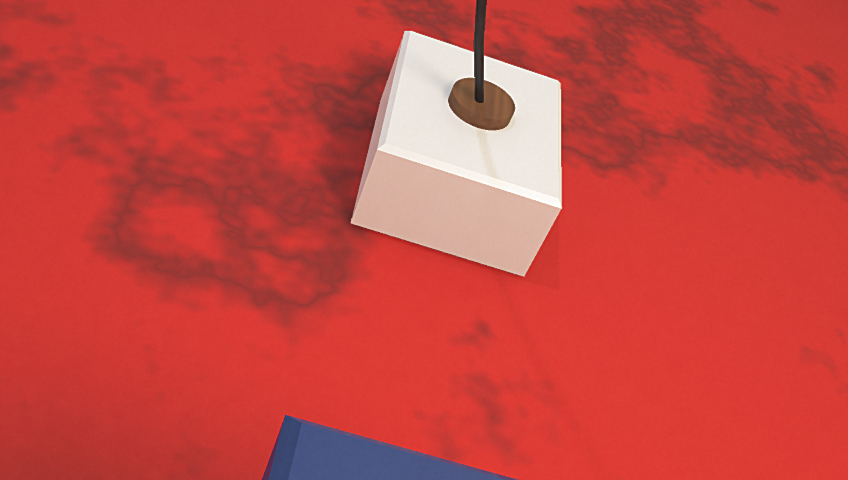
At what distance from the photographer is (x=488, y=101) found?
35.1cm

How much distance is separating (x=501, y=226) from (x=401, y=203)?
0.116 feet

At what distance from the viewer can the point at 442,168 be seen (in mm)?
326

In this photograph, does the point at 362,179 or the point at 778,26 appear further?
the point at 778,26

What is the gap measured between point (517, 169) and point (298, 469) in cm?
23.5

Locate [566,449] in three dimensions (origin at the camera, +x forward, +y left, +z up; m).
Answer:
(0.305, -0.044, -0.065)

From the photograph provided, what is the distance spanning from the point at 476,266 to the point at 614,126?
13.4 centimetres

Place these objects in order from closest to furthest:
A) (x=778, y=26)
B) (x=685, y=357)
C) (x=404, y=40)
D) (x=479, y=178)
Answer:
1. (x=479, y=178)
2. (x=685, y=357)
3. (x=404, y=40)
4. (x=778, y=26)

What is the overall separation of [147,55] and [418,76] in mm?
108

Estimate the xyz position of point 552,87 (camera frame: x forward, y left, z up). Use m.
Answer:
(0.382, -0.050, 0.059)

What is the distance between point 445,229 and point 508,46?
0.16m

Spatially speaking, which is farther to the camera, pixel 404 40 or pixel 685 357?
pixel 404 40

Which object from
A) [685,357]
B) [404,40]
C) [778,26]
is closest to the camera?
[685,357]

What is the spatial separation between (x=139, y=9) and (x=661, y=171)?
9.17 inches

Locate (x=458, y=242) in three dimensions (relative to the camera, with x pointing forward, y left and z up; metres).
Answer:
(0.346, -0.012, -0.001)

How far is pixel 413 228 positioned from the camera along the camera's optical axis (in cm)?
34.4

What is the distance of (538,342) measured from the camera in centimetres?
33.5

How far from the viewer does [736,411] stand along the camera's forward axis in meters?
0.34

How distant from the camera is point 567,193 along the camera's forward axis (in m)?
0.40

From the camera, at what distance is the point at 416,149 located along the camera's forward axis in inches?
12.84

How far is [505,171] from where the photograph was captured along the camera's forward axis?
33.3 cm

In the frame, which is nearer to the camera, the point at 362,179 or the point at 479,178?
the point at 479,178

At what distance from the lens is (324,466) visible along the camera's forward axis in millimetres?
112
